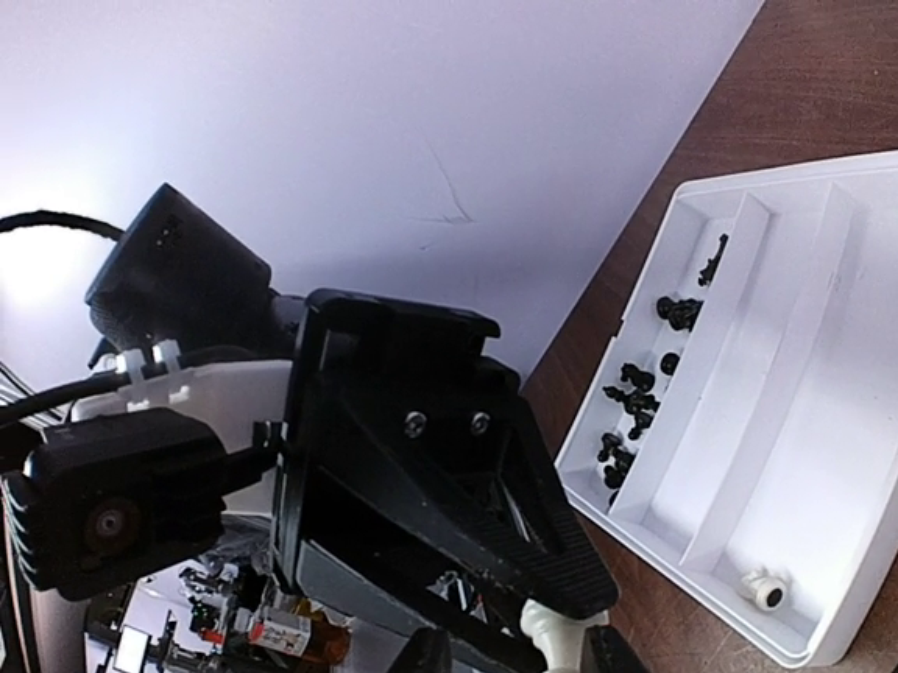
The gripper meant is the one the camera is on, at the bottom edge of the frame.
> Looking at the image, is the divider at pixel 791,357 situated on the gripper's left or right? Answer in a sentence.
For alignment with the divider at pixel 791,357, the direction of travel is right.
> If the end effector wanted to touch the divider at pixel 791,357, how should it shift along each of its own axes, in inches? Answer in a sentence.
The gripper should go 6.7 in right, 0.9 in down and 8.2 in forward.
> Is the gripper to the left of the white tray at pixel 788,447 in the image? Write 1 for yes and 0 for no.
1
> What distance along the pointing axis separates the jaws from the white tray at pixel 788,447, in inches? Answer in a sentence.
Moving straight along its axis, the tool tip reaches the level of the white tray at pixel 788,447 after 7.0 in.
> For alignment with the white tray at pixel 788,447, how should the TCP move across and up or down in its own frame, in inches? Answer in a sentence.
It's 6.5 in right and 2.7 in down in the gripper's frame.
